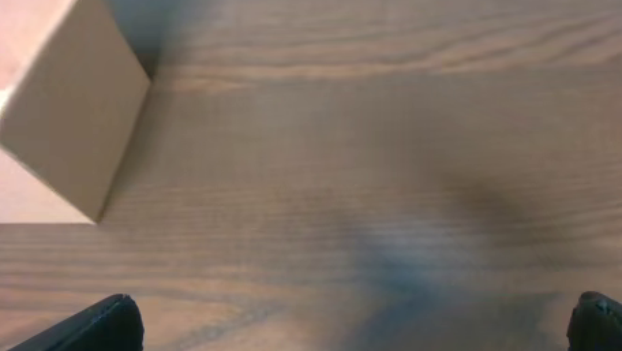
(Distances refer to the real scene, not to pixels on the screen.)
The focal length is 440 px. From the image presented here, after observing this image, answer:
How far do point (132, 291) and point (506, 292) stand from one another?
22.3 cm

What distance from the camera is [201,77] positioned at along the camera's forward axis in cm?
37.9

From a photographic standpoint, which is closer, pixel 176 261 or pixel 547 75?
pixel 176 261

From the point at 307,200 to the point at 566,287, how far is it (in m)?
0.17

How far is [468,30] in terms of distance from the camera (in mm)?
365

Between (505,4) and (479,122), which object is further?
(505,4)

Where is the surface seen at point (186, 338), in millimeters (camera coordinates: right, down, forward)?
(-70, 93, 261)

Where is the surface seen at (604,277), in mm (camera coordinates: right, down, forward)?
(169, 59, 240)

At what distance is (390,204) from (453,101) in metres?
0.10

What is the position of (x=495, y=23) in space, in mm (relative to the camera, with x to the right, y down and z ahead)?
(160, -131, 365)

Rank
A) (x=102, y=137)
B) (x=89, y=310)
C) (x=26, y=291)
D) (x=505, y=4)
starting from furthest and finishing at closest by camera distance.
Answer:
(x=505, y=4)
(x=102, y=137)
(x=26, y=291)
(x=89, y=310)

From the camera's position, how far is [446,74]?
0.34m

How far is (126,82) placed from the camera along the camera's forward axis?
1.143 feet

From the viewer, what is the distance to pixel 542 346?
0.23 meters

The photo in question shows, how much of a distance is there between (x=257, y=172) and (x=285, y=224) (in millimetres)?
47

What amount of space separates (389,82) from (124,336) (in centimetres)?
29.1

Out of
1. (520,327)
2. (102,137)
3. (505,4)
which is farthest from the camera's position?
(505,4)

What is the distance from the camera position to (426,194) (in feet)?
0.94

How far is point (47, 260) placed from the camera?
304 millimetres

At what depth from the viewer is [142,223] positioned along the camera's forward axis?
12.12 inches

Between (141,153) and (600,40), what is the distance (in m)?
0.38

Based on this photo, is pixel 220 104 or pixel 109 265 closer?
pixel 109 265

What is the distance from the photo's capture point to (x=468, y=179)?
28.8 centimetres
